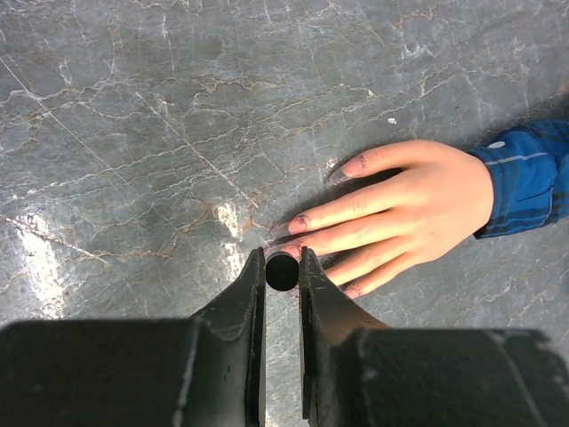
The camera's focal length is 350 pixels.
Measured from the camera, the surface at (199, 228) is 20 cm away.
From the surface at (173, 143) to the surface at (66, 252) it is 8 cm.
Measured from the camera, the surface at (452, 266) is 30 cm away.
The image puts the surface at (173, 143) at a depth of 19 cm.
